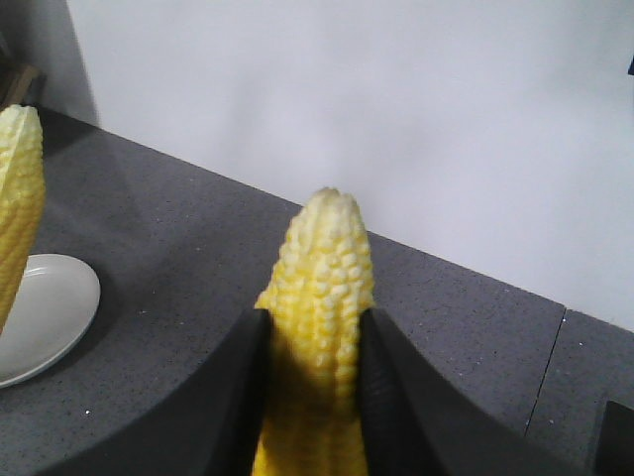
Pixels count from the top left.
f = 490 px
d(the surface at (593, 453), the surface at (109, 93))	34.3 inches
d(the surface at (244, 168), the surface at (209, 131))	3.1 inches
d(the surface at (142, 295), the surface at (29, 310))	5.2 inches
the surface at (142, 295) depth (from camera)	25.1 inches
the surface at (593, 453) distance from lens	18.1 inches
